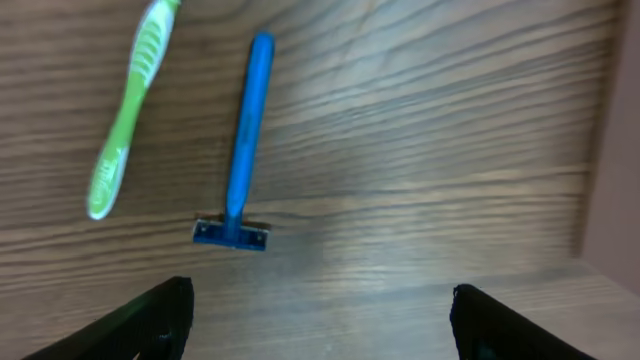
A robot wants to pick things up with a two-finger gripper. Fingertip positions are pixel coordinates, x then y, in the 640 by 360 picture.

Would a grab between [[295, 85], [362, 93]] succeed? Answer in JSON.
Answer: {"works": false, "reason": "misses"}

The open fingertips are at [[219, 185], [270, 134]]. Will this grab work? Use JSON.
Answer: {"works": false, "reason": "slips"}

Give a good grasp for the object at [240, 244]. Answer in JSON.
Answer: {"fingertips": [[213, 145], [280, 149]]}

